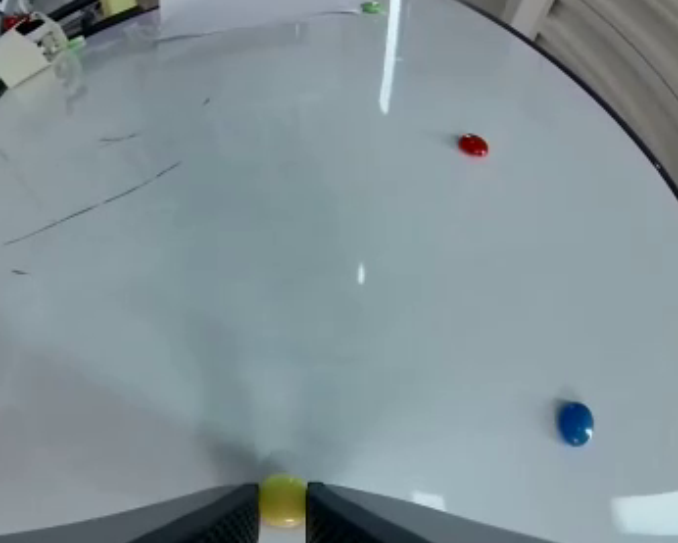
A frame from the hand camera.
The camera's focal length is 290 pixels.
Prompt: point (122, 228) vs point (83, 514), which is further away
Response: Point (122, 228)

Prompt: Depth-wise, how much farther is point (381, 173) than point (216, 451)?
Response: 0.082m

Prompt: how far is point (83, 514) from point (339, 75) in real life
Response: 0.355m

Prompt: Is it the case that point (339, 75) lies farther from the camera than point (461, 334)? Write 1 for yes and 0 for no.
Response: 1

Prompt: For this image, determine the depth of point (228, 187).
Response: 0.177m

